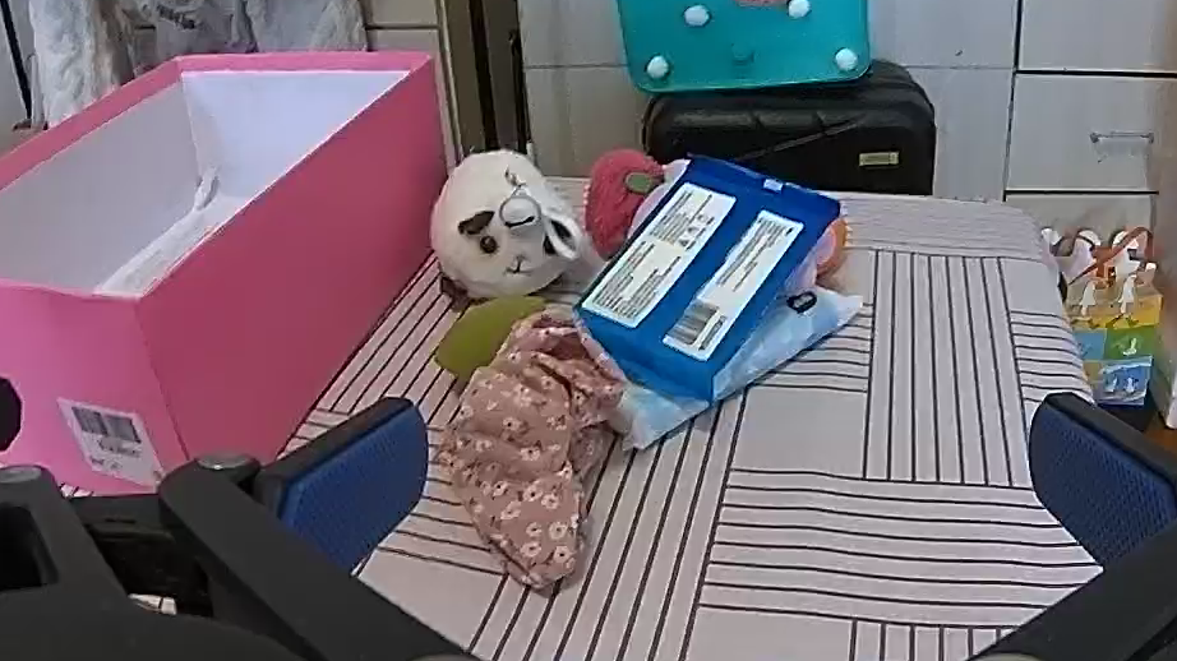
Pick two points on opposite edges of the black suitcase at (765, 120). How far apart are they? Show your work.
Physical size ≈ 34.0 cm
Edges: (642, 115), (935, 129)
Size in pixels = sqrt((935 - 642)^2 + (129 - 115)^2) = 293 px
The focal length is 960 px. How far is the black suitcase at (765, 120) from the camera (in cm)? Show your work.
Distance from the camera = focal length * physical size / size in pixels = 960 * 34.0 / 293 = 111.4 cm
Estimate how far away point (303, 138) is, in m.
0.545
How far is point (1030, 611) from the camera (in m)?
0.288
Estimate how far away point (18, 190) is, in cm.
40.1
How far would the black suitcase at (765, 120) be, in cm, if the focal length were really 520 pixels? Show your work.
Distance from the camera = focal length * physical size / size in pixels = 520 * 34.0 / 293 = 60.3 cm
